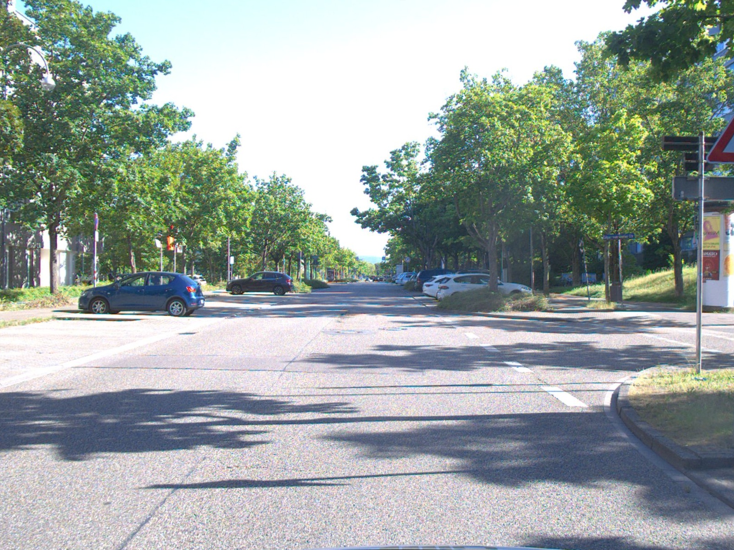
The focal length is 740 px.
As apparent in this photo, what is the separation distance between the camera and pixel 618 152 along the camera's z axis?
3086 centimetres

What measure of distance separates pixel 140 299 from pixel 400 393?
56.4 ft

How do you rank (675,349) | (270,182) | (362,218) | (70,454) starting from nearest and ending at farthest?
(70,454) < (675,349) < (362,218) < (270,182)

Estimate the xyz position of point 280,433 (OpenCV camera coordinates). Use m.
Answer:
(-0.82, 1.44, 7.09)

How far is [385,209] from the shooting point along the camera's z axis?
69940 mm

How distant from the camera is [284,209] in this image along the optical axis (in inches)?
3088

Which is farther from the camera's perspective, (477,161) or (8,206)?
(477,161)

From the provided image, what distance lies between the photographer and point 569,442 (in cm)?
668

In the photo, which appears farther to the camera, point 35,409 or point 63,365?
point 63,365

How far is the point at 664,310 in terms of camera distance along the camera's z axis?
92.2ft

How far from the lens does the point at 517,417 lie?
7785mm

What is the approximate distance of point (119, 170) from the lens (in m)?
26.1

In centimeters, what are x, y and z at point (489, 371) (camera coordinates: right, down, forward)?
(191, 144, 1145)

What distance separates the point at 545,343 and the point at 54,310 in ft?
57.4

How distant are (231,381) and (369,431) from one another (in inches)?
155

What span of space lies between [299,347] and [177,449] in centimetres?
864

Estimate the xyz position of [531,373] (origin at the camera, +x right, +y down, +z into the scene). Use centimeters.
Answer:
(254, 145, 1133)

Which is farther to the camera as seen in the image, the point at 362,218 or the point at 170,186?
the point at 362,218

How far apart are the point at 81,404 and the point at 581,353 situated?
9262 mm

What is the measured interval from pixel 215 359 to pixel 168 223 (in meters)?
33.7

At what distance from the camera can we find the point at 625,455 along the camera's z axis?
617 centimetres

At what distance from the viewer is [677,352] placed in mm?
14572

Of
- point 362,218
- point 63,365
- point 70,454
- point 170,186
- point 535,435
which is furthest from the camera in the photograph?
point 362,218
